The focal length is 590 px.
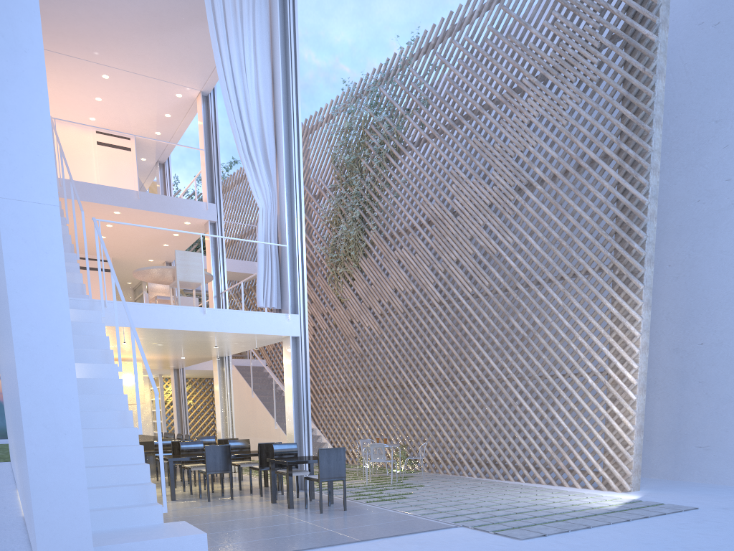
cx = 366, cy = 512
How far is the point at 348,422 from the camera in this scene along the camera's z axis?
715 centimetres

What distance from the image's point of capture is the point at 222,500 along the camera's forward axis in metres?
4.40

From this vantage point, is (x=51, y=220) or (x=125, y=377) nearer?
(x=51, y=220)

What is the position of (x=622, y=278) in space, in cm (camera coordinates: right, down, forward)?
(189, -173, 435)

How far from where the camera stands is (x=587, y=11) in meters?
4.26

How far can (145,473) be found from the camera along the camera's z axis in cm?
301

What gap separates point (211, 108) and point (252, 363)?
322 cm

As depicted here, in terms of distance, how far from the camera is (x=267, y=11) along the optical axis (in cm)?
430

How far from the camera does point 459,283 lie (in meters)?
5.51

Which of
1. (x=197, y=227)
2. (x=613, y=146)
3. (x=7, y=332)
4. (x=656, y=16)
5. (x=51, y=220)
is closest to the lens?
(x=51, y=220)

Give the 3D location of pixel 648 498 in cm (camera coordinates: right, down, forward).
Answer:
(200, -10, 418)

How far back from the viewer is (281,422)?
7.48 m

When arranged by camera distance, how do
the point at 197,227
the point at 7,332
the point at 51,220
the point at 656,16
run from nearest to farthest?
the point at 51,220
the point at 7,332
the point at 656,16
the point at 197,227

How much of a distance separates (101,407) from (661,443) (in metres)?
4.55

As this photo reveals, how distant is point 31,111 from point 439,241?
13.9 feet

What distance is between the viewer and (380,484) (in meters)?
5.16

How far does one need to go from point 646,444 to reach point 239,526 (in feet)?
12.8

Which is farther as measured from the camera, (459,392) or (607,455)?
(459,392)

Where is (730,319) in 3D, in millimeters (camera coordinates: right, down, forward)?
(2870, -1523, 4654)

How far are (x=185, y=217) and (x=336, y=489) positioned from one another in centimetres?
327

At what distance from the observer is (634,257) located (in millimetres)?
4301

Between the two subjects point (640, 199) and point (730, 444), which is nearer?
point (640, 199)

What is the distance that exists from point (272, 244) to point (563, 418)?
2.68 m
